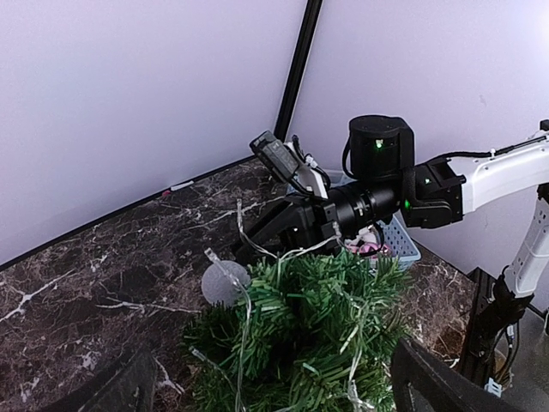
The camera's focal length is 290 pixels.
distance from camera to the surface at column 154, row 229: 55.0 cm
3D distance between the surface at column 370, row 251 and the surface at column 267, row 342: 45.9 cm
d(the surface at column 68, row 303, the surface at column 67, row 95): 33.3 cm
